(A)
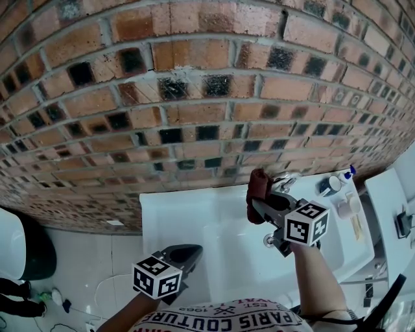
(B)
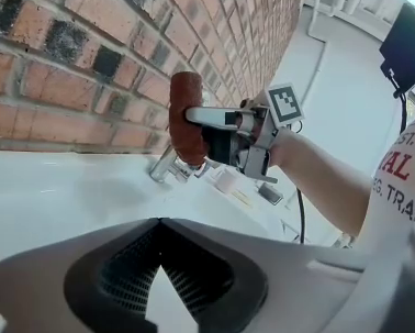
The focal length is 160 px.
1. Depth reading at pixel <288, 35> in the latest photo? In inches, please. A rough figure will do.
49 inches
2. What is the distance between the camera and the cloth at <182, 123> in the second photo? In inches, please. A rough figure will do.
10 inches
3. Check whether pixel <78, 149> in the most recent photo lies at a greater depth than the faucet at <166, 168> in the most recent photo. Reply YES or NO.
NO
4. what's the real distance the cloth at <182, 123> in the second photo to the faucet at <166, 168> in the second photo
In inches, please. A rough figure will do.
8 inches
